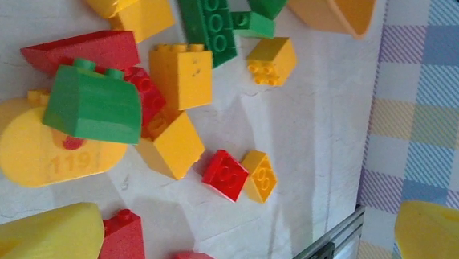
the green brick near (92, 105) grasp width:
4.0 cm
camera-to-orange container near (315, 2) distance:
30.9 cm
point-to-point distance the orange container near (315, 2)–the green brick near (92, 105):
24.1 cm
